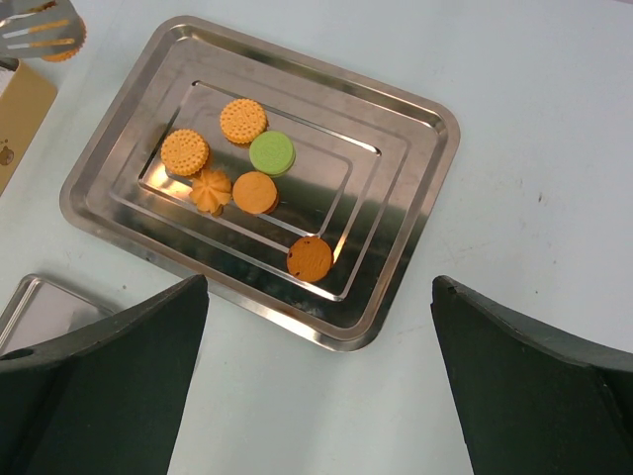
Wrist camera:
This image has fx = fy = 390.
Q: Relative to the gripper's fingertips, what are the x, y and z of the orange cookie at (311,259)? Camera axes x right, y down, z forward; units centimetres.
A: [-0.8, 0.1, 21.1]
